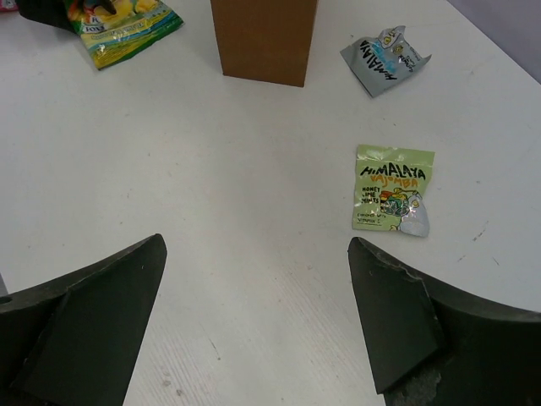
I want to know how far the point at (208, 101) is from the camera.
~43.2 centimetres.
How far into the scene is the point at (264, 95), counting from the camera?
~43.7 centimetres.
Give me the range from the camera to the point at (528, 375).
~5.2 centimetres.
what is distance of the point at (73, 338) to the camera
~8.1 centimetres.
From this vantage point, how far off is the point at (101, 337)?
~9.4 centimetres.
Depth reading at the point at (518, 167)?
~40.8 centimetres.
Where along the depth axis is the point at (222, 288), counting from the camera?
~35.3 centimetres.
